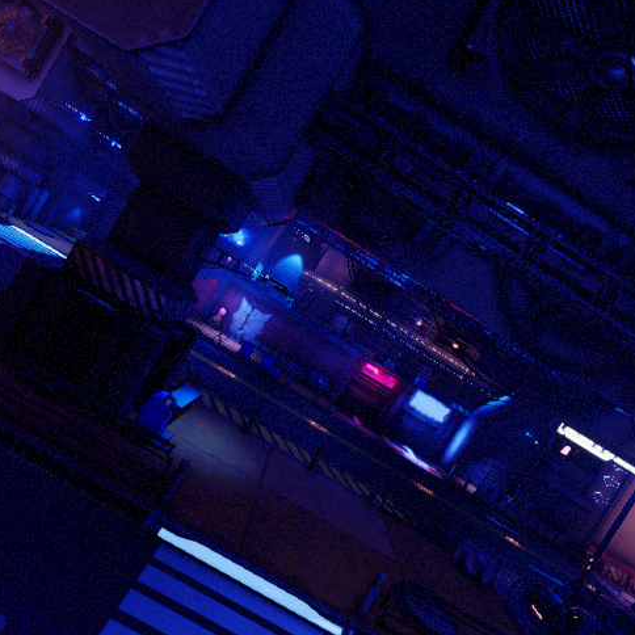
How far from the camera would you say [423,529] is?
57.3 ft

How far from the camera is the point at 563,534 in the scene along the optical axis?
97.8 feet

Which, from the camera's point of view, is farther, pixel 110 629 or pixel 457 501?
pixel 457 501

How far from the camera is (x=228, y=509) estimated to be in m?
10.3

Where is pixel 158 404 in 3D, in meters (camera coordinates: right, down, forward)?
(-4.25, 2.37, 11.23)

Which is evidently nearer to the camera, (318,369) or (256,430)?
(256,430)

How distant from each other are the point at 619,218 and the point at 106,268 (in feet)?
50.1

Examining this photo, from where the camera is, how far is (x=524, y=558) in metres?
22.2

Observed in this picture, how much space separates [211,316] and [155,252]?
23914mm

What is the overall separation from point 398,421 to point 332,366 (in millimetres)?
7695

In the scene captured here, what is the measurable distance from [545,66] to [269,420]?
16725 millimetres

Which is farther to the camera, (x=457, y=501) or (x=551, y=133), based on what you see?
(x=457, y=501)

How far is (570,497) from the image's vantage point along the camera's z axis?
30.3 meters

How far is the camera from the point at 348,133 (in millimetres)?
11890

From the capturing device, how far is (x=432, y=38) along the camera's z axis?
35.7 ft

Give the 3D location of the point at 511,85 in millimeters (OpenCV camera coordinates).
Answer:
(4261, -5045, 9435)

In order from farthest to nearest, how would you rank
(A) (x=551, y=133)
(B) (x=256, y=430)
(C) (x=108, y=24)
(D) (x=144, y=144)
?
(B) (x=256, y=430) > (D) (x=144, y=144) > (A) (x=551, y=133) > (C) (x=108, y=24)

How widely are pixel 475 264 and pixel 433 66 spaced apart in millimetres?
6806

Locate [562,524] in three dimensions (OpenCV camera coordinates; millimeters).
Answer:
(18295, 15509, 29940)

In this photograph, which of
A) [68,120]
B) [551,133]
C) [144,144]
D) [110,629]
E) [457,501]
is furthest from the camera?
[68,120]

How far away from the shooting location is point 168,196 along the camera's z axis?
1225 cm

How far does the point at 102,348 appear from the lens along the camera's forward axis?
1136 cm

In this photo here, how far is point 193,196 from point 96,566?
898 centimetres
